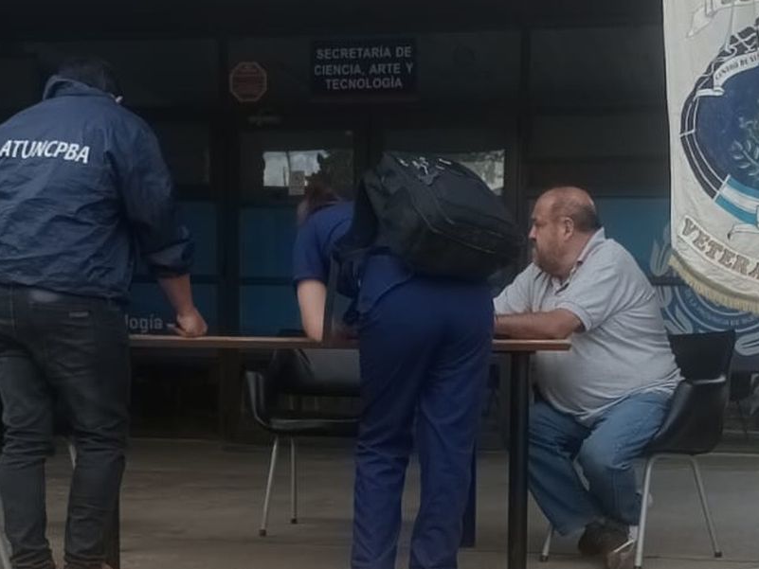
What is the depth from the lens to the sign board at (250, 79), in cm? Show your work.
Edge pixels: (248, 60), (248, 104)
Physical size parallel to the image plane ≈ 28.9 cm
Size in pixels = 104 − 60 = 44 px
Focal length ≈ 1280 px
Depth = focal length × physical size / size in pixels = 1280 × 28.9 / 44 = 840.7 cm
